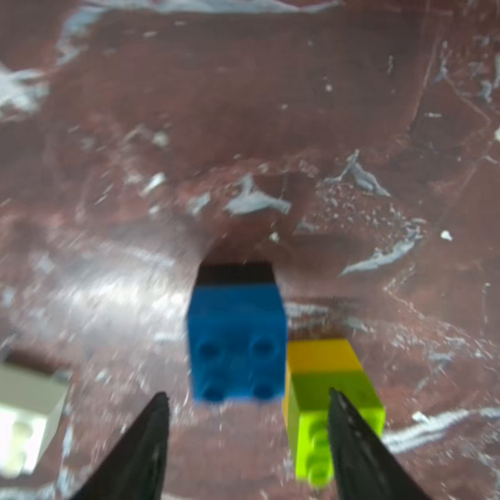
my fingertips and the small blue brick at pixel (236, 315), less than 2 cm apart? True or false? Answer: False.
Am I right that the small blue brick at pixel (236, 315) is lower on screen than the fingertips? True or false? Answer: False.
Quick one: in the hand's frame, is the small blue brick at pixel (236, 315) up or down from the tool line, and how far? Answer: Up by 0.030 m.
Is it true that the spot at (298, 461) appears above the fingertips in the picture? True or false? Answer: False.
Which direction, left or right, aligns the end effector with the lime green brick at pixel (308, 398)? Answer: Right.
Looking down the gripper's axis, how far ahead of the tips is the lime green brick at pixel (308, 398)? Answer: About 0.010 m.
